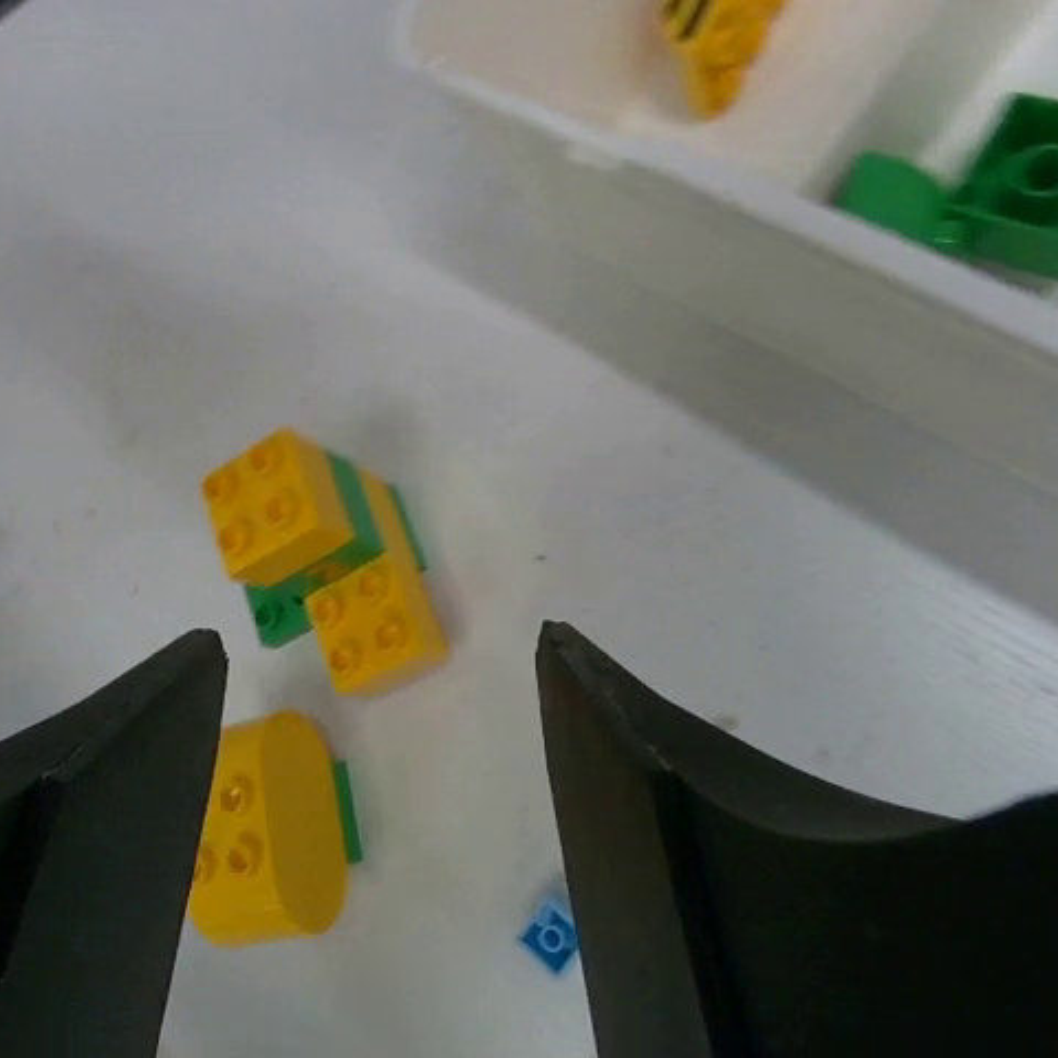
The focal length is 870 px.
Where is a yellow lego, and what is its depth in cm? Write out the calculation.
Pixel: (270, 865)
Edge pixels: (268, 717), (268, 940)
Size in pixels = 940 - 717 = 223 px
Physical size: about 6.0 cm
Distance from the camera = focal length * physical size / size in pixels = 870 * 6.0 / 223 = 23.4 cm
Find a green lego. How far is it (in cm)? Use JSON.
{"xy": [1026, 210], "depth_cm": 20.1}
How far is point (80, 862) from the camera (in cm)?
8.5
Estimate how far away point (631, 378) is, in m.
0.26
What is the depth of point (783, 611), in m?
0.23
